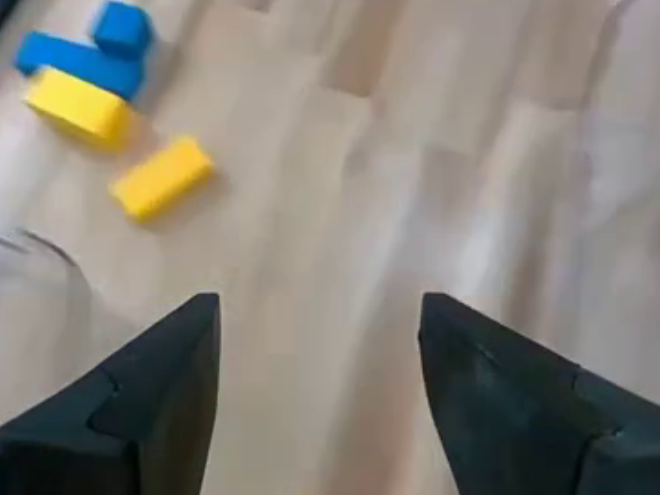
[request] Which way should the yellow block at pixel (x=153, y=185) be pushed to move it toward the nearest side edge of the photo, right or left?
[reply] Left
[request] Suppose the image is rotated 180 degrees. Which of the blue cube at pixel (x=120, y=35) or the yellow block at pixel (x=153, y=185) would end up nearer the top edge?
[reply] The yellow block
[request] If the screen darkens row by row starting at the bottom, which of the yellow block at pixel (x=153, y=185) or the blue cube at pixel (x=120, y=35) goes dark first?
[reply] The yellow block
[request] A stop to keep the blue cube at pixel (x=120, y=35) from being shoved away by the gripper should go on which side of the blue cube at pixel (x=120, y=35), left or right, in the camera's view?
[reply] Left
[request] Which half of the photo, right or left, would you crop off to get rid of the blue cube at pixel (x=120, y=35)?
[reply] Left
